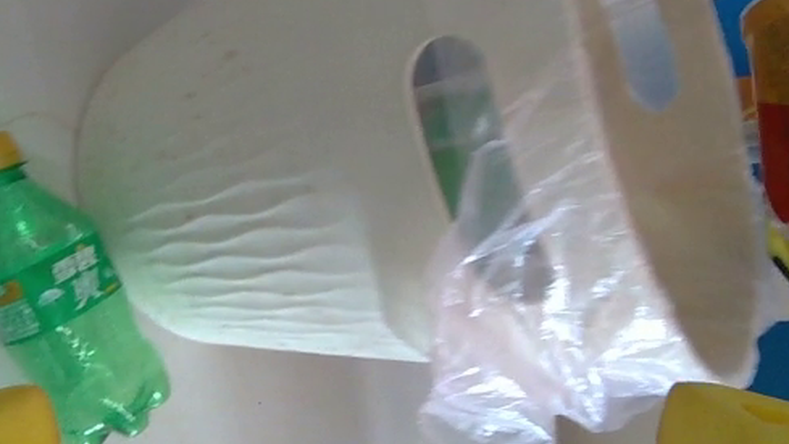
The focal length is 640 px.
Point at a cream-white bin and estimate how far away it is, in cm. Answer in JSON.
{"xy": [260, 191], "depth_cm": 25.6}
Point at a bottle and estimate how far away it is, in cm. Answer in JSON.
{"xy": [49, 291], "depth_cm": 28.7}
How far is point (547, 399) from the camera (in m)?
0.200
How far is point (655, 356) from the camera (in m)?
0.190
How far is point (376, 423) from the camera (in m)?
0.529
